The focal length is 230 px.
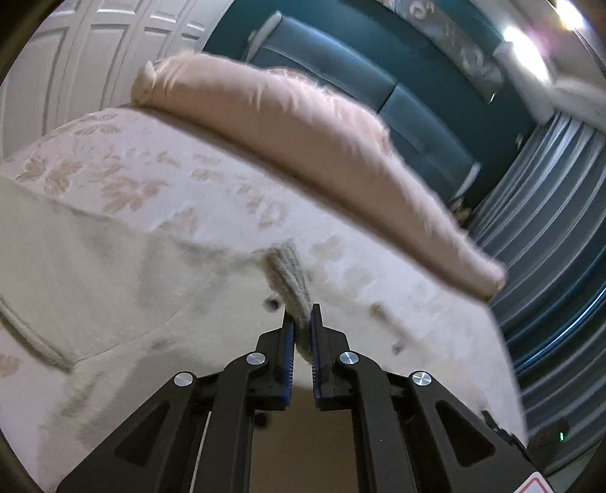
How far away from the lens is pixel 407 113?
4.328 ft

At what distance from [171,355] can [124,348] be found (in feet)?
0.16

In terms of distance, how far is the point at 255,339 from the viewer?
0.25 metres

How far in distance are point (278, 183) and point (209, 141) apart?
8.00 inches

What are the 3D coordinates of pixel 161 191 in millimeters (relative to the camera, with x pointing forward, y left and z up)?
(304, 218, 97)

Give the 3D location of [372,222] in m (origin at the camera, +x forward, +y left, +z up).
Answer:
(0.682, -0.208, 0.096)

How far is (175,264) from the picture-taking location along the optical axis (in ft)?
0.81

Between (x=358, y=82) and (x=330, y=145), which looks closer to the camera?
(x=330, y=145)

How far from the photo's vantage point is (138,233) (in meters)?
0.24

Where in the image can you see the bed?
(212, 182)

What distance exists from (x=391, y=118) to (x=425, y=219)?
3.566ft

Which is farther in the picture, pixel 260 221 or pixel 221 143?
pixel 221 143

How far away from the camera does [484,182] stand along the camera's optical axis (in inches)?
63.51

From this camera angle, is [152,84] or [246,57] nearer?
[152,84]

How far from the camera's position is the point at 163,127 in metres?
0.42

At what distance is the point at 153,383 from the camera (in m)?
0.15

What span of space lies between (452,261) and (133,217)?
945mm

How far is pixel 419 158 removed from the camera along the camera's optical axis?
1474 mm
